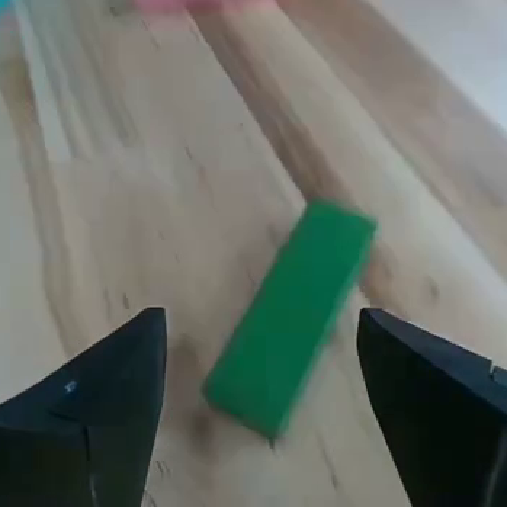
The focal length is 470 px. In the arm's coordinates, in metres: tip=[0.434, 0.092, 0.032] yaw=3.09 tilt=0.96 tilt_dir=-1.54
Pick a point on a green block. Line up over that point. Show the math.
Green block: pixel (256, 378)
Going straight down, the gripper lands at: (278, 368)
Error right in the image ≈ -0.006 m
Error up in the image ≈ -0.002 m
Image right, in the arm's axes = (cos(yaw), sin(yaw)) = (cos(3.09), sin(3.09)) = (-0.999, 0.052)
Image up, in the arm's axes = (-sin(yaw), cos(yaw)) = (-0.052, -0.999)
Move = error right × image right + error up × image up = -0.006 × (-0.999, 0.052) + (-0.002) × (-0.052, -0.999) = (0.006, 0.002) m
Goal = tip + move = (0.434, 0.092) + (0.006, 0.002) = (0.440, 0.094) m
Distance to move = √(0.006² + 0.002²) = 0.006 m
Lined up already (within 0.02 m)? 0.006 < 0.02, so yes
